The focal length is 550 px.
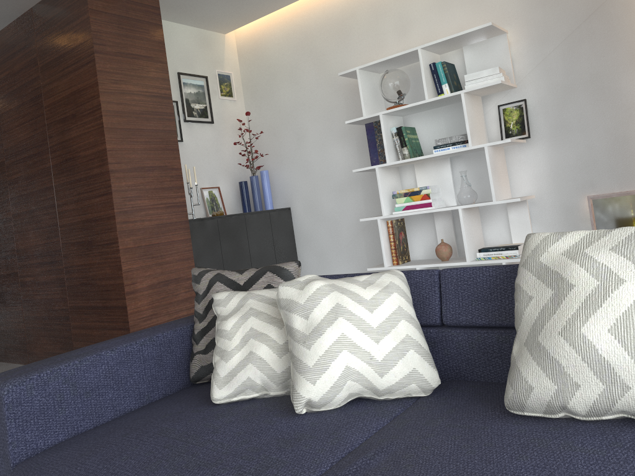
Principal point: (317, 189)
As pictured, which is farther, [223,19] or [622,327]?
[223,19]

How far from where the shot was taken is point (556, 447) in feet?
3.36

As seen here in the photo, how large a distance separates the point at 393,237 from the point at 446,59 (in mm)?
1300

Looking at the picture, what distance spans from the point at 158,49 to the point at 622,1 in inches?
115

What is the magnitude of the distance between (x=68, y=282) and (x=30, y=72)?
152cm

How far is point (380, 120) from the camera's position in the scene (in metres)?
3.80

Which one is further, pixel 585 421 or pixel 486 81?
pixel 486 81

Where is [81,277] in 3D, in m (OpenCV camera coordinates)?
(-1.57, 0.59, 3.63)

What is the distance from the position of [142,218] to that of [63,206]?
654mm

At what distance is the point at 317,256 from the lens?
4.60m

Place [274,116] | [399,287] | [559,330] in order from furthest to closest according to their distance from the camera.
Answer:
[274,116] > [399,287] > [559,330]

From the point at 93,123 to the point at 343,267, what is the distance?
2171 millimetres

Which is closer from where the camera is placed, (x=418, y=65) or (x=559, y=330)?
(x=559, y=330)

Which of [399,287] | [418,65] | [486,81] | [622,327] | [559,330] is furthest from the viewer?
[418,65]

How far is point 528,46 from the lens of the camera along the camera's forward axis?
3.48 m

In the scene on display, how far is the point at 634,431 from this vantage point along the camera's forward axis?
104 cm

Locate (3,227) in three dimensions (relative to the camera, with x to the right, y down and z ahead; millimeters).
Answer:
(-2471, 299, 4310)

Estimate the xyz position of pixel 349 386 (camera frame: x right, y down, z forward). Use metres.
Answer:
(0.08, 0.51, 1.41)

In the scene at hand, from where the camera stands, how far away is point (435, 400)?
1424 mm

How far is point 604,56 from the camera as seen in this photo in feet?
10.6

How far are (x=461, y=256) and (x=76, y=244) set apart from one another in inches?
103

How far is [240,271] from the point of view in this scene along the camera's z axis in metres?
1.96

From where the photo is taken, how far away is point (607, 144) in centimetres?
323
